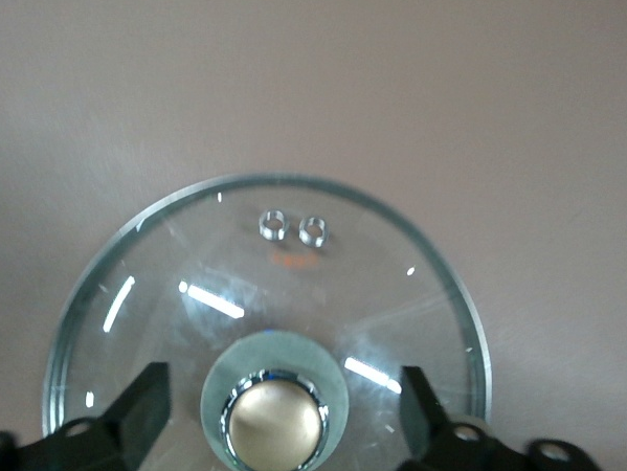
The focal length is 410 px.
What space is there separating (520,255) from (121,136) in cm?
24.6

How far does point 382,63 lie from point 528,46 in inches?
3.85

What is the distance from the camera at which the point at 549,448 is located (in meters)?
0.098

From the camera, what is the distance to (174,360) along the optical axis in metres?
0.221

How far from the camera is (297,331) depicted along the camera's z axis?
9.03 inches

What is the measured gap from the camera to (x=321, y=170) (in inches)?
9.45

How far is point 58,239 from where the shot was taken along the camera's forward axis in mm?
222

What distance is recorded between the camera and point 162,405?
14.5 cm

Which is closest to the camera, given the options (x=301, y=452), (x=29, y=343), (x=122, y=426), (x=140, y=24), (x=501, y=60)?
(x=122, y=426)

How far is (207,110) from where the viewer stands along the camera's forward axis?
0.777 feet

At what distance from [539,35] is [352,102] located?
13.4cm

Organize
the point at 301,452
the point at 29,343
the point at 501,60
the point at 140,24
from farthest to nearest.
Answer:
the point at 501,60, the point at 140,24, the point at 29,343, the point at 301,452

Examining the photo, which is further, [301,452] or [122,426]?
[301,452]

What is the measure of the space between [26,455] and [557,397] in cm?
26.1

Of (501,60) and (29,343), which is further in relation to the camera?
(501,60)

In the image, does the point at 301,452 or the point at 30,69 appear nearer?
the point at 301,452

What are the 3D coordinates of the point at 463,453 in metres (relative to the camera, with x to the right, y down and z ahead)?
(0.036, 0.053, 0.098)

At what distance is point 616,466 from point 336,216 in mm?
221

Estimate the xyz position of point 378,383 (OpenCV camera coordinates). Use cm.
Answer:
(3.7, 8.4, 23.1)

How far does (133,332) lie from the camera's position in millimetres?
221

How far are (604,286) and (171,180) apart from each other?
0.270 metres

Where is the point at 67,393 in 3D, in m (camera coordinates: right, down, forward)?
(-0.132, 0.084, 0.215)

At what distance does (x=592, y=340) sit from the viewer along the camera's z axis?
0.246m
